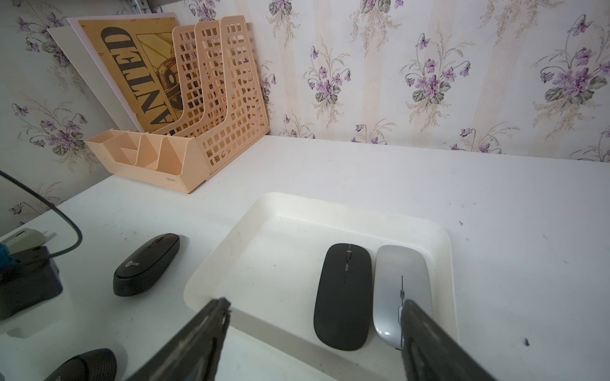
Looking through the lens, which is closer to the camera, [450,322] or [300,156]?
[450,322]

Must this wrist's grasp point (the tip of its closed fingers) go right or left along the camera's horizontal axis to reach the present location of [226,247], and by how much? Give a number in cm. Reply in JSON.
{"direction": "left", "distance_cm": 11.2}

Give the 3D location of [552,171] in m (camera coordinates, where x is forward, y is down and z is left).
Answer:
(0.371, -0.028, -0.427)

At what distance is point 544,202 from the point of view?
322 millimetres

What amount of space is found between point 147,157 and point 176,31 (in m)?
0.303

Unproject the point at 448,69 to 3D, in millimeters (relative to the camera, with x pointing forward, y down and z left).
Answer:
(430, -226, -286)

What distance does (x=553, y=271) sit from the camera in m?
0.243

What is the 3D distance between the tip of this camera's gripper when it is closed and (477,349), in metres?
0.208

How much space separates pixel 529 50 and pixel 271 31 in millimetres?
529

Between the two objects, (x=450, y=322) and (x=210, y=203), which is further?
(x=210, y=203)

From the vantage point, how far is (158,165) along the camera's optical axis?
1.550ft

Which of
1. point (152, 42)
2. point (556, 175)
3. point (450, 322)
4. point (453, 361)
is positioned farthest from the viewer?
point (152, 42)

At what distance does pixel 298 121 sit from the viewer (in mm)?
644

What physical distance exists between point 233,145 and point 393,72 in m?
0.416

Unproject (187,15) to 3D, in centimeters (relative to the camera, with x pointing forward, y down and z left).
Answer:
(61.1, -46.5, 34.3)

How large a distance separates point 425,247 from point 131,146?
0.700 m

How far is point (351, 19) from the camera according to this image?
46.1cm

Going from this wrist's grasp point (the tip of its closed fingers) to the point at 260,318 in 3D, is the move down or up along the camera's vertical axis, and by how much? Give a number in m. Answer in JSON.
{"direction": "down", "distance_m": 0.087}

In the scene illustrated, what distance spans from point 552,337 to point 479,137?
1.262 feet

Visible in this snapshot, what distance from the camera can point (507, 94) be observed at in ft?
1.350

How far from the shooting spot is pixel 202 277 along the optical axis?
0.856ft

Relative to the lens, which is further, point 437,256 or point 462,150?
point 462,150

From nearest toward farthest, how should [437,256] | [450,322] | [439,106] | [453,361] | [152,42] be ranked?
[453,361] → [450,322] → [437,256] → [439,106] → [152,42]

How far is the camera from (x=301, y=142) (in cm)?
59.5

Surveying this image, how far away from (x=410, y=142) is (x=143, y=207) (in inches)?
24.53

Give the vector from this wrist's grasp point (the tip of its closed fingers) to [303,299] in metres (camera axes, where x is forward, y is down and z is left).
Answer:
(0.159, 0.072, 0.004)

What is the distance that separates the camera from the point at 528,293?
0.752ft
